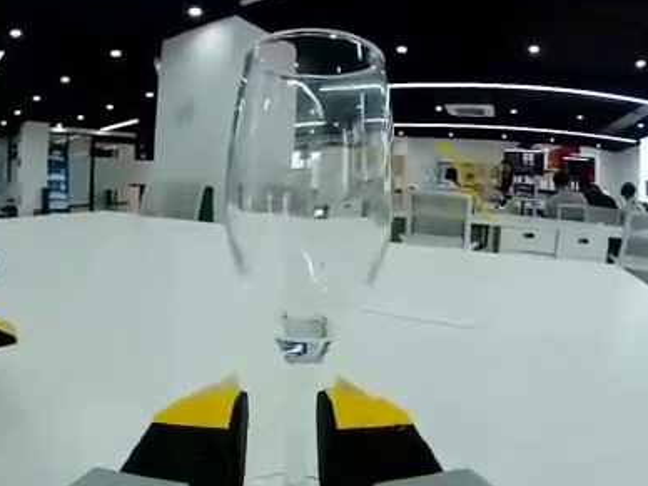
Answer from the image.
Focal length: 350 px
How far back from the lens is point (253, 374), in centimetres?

30.1 centimetres

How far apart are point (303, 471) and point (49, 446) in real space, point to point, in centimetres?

16.8 centimetres

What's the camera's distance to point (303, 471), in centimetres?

18.6 centimetres

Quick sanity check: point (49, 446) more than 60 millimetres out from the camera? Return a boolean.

true

